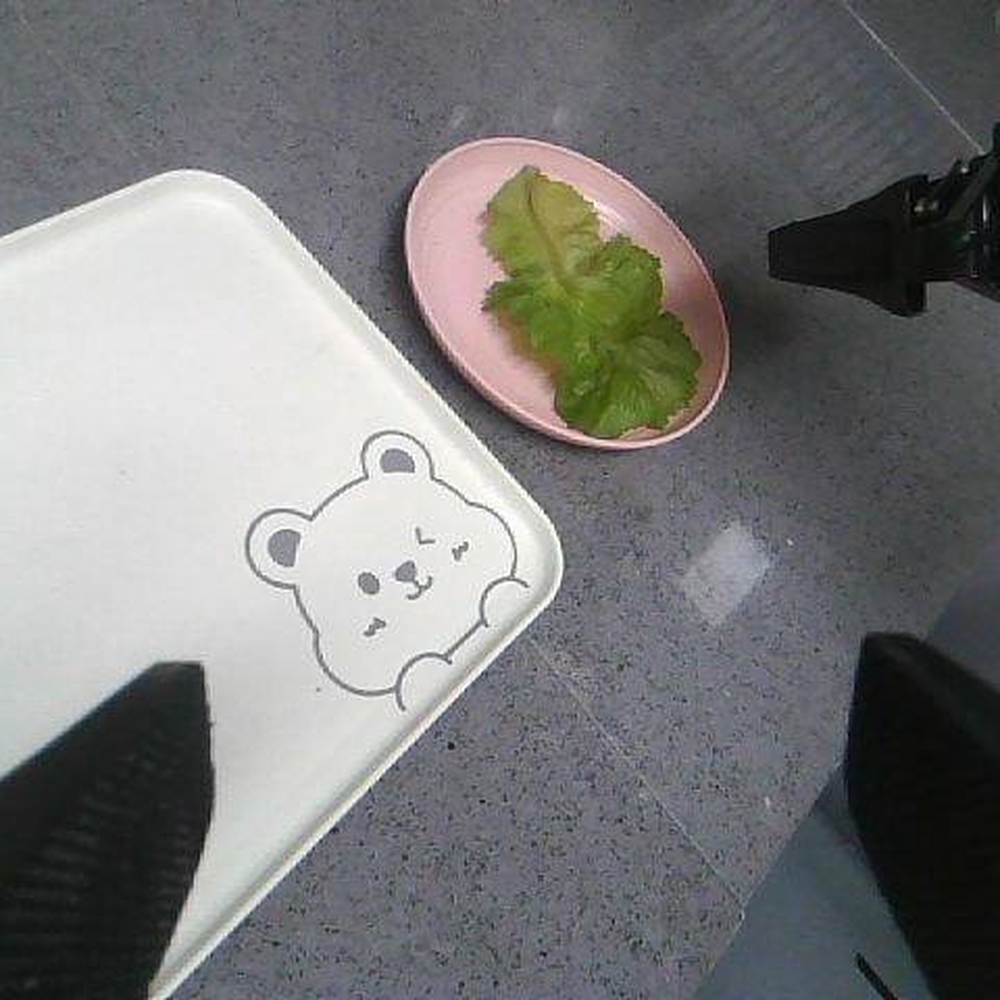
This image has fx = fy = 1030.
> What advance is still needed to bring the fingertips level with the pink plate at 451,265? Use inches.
about 17in
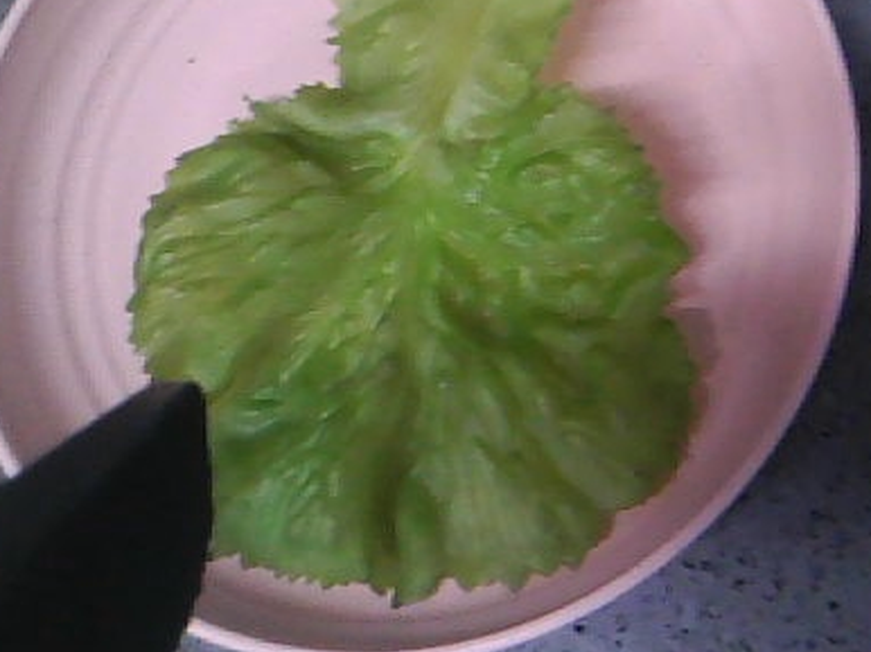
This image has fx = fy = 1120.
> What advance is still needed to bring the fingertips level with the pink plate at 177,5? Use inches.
about 7in
